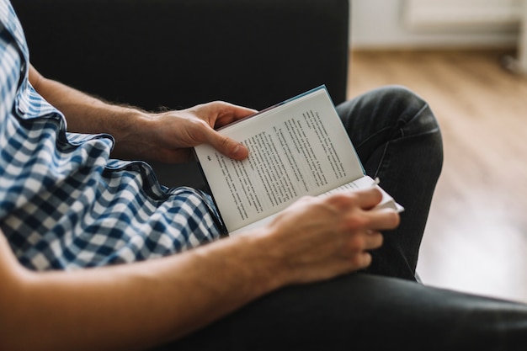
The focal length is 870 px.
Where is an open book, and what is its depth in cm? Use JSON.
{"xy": [284, 162], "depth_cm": 113.1}
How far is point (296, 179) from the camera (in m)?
1.13
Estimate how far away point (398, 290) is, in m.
0.96
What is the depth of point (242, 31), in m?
1.52
